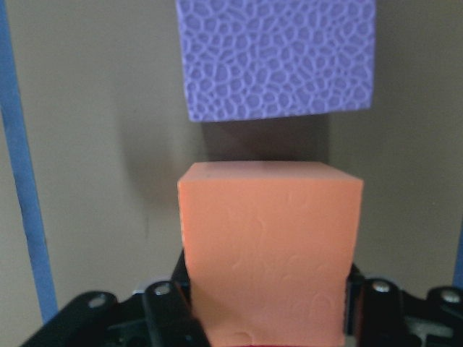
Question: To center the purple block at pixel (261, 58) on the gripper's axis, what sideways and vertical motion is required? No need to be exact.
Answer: 0.00 metres to the left, 0.08 metres up

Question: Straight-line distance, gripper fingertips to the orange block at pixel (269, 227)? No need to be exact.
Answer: 0.05 metres

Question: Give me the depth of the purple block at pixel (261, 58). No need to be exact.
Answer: 0.10 metres

